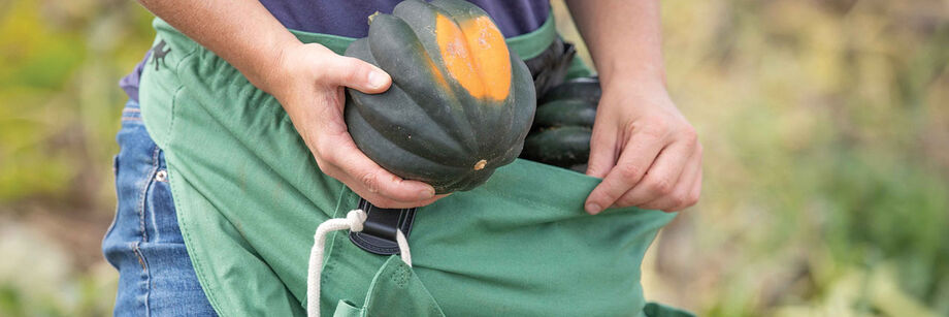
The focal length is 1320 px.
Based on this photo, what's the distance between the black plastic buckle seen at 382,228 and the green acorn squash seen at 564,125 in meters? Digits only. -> 0.214
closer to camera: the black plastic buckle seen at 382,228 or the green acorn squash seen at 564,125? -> black plastic buckle
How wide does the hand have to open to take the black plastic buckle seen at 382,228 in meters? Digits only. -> 0.046
